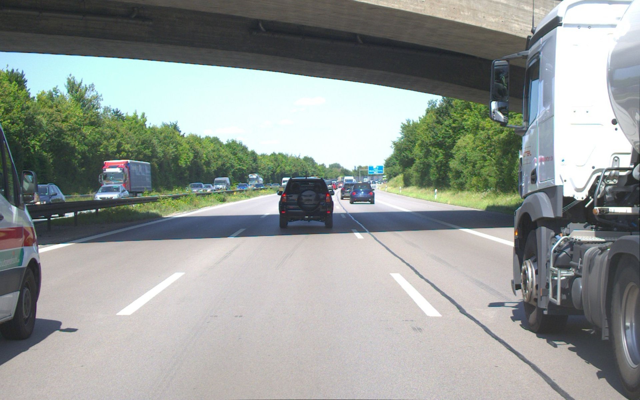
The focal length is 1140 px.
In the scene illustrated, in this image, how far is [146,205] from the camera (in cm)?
4977

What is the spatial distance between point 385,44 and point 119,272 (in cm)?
2760

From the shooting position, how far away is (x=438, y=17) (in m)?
32.4

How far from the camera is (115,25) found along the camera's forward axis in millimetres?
36289

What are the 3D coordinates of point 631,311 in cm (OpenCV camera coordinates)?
(227, 83, 827)

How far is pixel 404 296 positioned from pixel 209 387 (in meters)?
7.11

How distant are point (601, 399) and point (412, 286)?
27.8ft

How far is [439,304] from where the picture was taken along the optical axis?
46.6 ft

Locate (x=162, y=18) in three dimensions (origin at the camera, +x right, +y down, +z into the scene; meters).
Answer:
(-5.07, -5.73, 37.20)

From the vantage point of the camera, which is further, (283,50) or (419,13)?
(283,50)

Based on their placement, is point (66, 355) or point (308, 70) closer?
point (66, 355)

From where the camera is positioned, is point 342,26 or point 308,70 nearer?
point 342,26

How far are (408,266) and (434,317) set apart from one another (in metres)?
7.54

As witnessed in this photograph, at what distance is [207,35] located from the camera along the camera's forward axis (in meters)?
38.7

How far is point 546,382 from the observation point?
872 centimetres

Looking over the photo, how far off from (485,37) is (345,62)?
8.42m

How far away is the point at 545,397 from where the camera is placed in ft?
26.7

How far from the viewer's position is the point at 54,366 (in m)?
9.33

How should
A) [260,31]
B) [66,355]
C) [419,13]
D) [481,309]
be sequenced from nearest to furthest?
[66,355] < [481,309] < [419,13] < [260,31]

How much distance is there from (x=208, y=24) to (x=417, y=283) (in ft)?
77.1

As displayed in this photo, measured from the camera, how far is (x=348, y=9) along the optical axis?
104 feet

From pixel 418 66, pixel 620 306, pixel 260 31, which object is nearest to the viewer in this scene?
pixel 620 306

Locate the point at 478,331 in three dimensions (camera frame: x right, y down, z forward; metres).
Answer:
(1.65, 1.38, 11.71)
